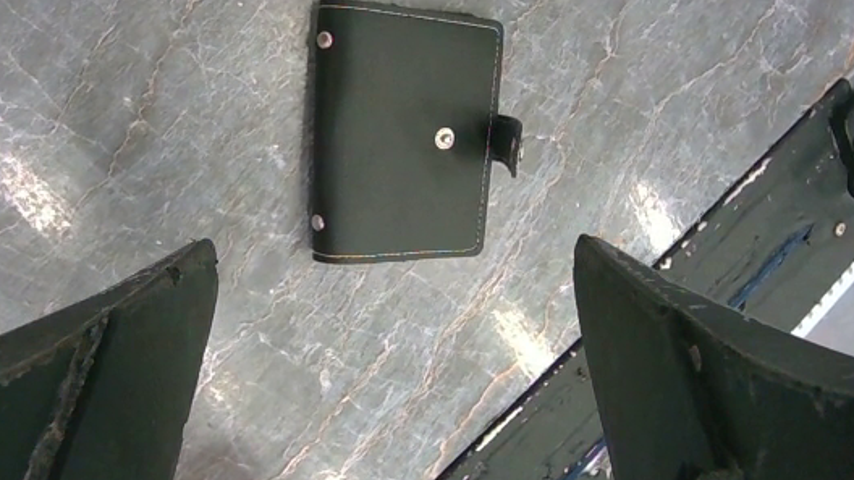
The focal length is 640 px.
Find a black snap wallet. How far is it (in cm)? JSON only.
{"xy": [413, 131], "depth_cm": 26.4}
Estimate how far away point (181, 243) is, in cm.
24.7
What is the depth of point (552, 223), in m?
0.318
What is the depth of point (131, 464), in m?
0.101
